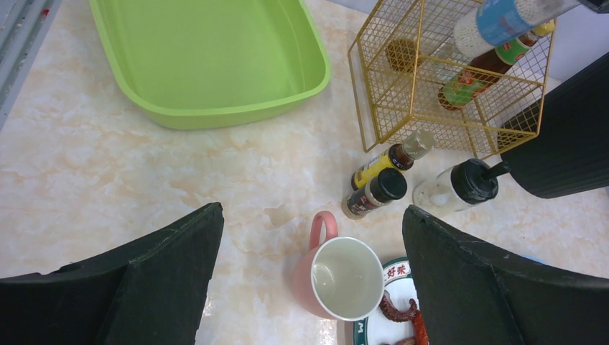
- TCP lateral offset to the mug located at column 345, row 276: 4 centimetres to the right.
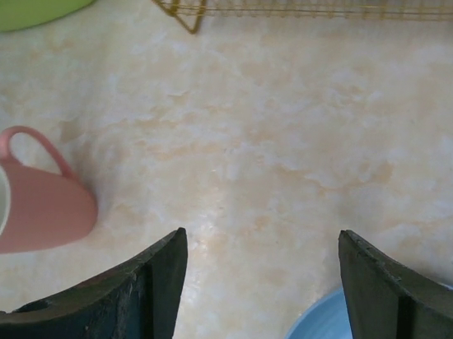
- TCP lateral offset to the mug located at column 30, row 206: 20 centimetres to the left.
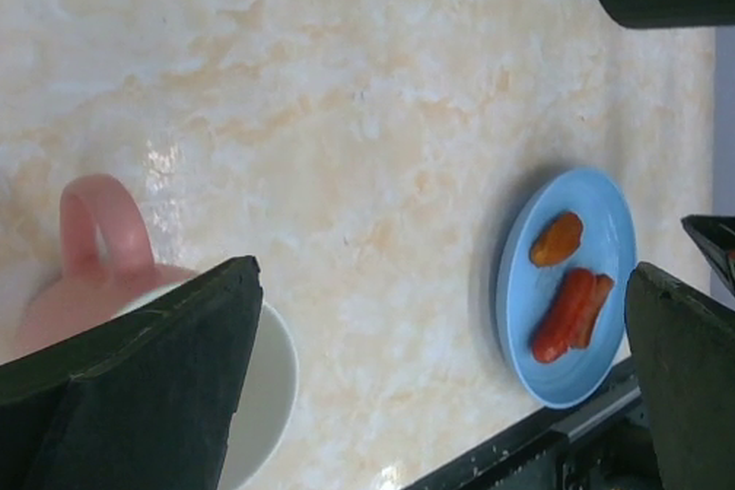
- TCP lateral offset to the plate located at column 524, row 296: 7 centimetres to the right.
